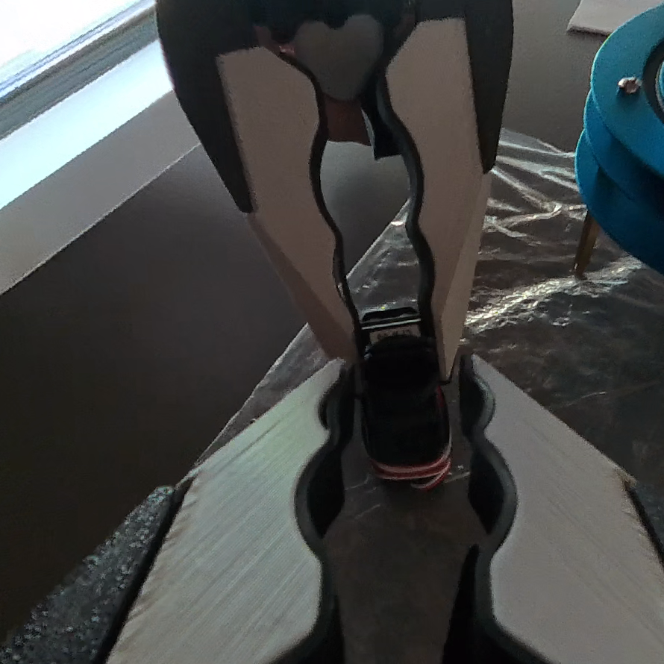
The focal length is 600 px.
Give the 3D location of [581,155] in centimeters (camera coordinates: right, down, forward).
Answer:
(8.9, -5.8, 20.9)

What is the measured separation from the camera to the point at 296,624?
0.068 metres

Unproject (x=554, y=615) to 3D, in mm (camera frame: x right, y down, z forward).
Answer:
(27, 35, 65)

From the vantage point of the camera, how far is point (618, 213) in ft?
0.600

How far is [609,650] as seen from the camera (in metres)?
0.060

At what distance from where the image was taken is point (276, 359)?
23.4 centimetres

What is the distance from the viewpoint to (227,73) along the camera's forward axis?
0.180m

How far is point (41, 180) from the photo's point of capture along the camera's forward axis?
67.47 inches

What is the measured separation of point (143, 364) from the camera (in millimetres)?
243

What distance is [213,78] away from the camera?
0.180 m

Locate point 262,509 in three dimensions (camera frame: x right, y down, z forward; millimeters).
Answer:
(-9, 27, 88)

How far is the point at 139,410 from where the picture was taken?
0.229 metres
